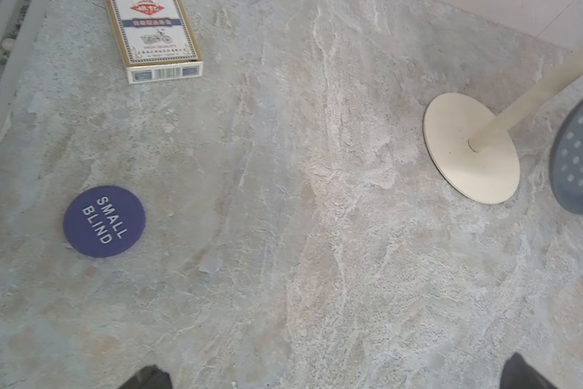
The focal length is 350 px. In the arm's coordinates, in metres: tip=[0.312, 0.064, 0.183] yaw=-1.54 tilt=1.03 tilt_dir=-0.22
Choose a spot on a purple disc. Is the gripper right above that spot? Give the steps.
Purple disc: pixel (105, 214)
Where the gripper would land: (240, 382)
Offset right in the image ≈ -0.104 m
Offset up in the image ≈ 0.094 m
Image right, in the arm's axes = (cos(yaw), sin(yaw)) = (cos(-1.54), sin(-1.54)) = (0.031, -1.000)
Image up, in the arm's axes = (-sin(yaw), cos(yaw)) = (1.000, 0.031)
Move = offset right × image right + offset up × image up = -0.104 × (0.031, -1.000) + 0.094 × (1.000, 0.031) = (0.091, 0.107) m
New position = tip + move = (0.312, 0.064) + (0.091, 0.107) = (0.403, 0.171) m
Length of the move = √(0.091² + 0.107²) = 0.140 m
Lined up (within 0.02 m)? 0.140 ≥ 0.02, so no
